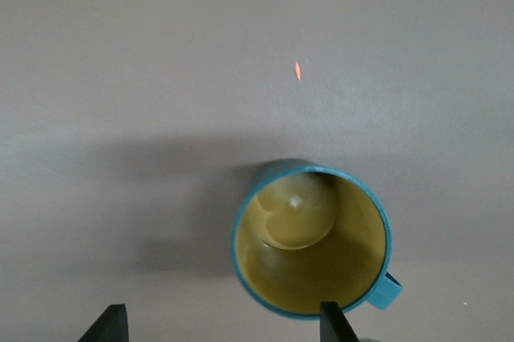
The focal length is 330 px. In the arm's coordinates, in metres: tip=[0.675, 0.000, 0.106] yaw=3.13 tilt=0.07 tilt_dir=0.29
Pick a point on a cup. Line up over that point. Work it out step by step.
Cup: pixel (312, 235)
Spot straight below the gripper: (239, 245)
Offset right in the picture ≈ 0.058 m
Offset up in the picture ≈ 0.010 m
Picture right, in the arm's axes = (cos(yaw), sin(yaw)) = (cos(3.13), sin(3.13)) = (-1.000, 0.012)
Picture up, in the arm's axes = (-sin(yaw), cos(yaw)) = (-0.012, -1.000)
Move = offset right × picture right + offset up × picture up = 0.058 × (-1.000, 0.012) + 0.010 × (-0.012, -1.000) = (-0.058, -0.009) m
Goal = tip + move = (0.675, 0.000) + (-0.058, -0.009) = (0.617, -0.009) m
Length of the move = √((-0.058)² + (-0.009)²) = 0.059 m
Lined up before the move (within 0.02 m)? 0.059 ≥ 0.02, so no
